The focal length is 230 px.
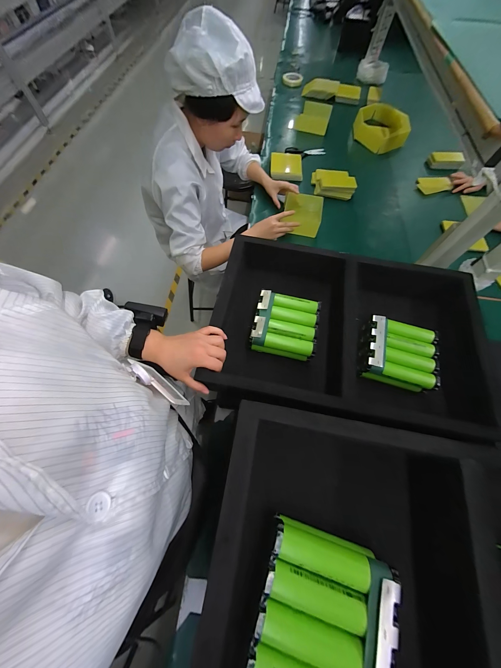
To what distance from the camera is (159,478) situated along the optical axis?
0.251 metres

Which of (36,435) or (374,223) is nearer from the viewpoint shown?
(36,435)

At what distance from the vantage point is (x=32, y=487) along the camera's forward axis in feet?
0.479

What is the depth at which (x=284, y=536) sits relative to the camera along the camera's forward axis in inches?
10.60

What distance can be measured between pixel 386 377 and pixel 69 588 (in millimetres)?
544

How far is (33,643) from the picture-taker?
0.148 meters

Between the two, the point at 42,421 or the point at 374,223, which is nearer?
the point at 42,421

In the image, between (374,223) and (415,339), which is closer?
(415,339)

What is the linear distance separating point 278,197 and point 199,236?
0.441 metres

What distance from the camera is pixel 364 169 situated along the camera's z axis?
108.6cm

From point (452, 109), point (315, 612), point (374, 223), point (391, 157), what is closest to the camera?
point (315, 612)

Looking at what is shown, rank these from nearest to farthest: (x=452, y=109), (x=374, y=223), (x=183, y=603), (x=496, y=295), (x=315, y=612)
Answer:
(x=315, y=612)
(x=183, y=603)
(x=452, y=109)
(x=496, y=295)
(x=374, y=223)

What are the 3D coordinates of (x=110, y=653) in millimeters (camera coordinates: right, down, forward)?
(-115, 262, 189)

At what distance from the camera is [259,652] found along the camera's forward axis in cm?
23.0

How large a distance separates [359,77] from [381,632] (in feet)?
8.048

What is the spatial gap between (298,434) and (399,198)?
3.892 feet

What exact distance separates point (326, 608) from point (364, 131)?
1.754 meters

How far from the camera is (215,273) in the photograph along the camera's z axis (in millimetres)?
1053

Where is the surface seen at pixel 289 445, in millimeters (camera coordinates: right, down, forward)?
(67, 190, 394)

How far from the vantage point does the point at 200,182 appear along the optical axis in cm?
73.9

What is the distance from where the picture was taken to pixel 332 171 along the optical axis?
3.371 ft

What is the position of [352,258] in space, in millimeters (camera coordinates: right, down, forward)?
(239, -177, 542)

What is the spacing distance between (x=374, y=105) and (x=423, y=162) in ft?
1.479
